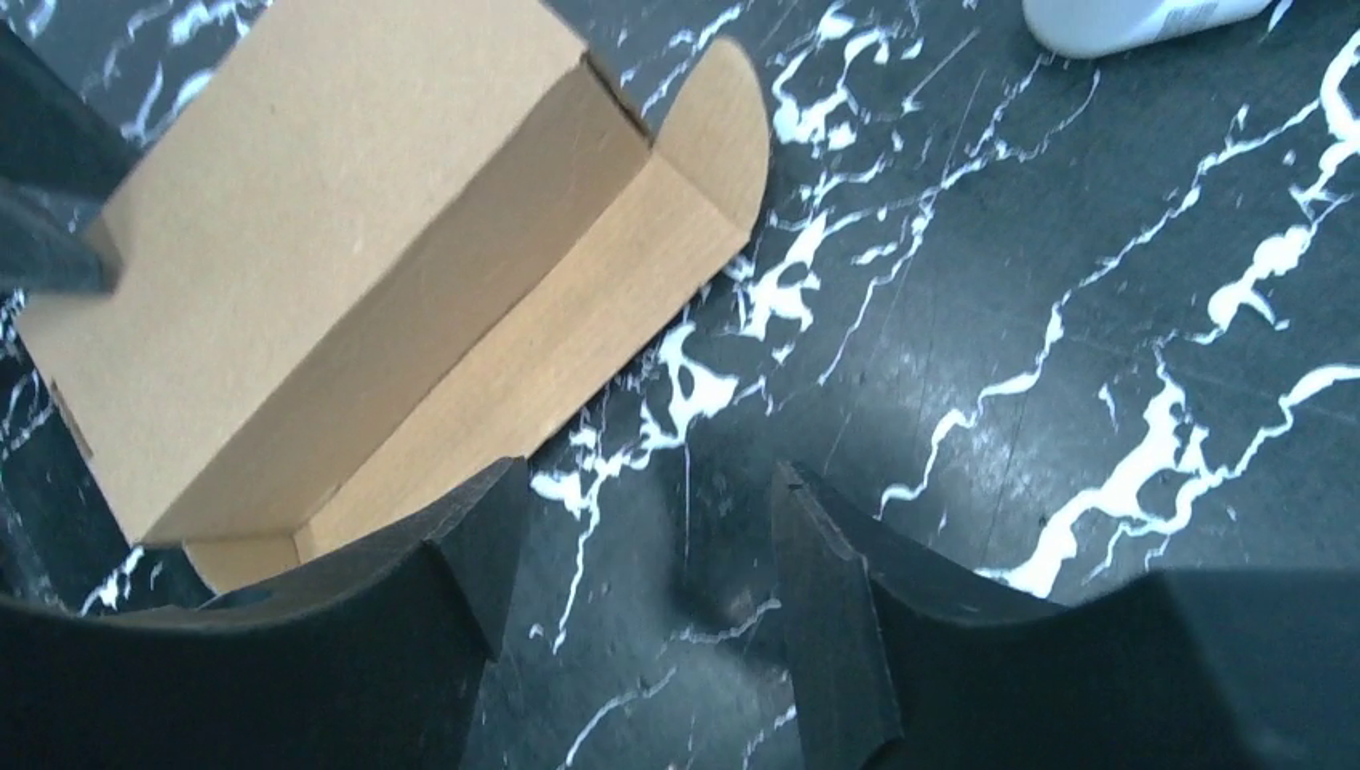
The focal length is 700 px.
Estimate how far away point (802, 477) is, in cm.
12.9
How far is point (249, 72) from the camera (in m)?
0.193
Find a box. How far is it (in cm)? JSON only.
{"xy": [408, 233], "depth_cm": 17.3}
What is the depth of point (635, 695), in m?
0.198
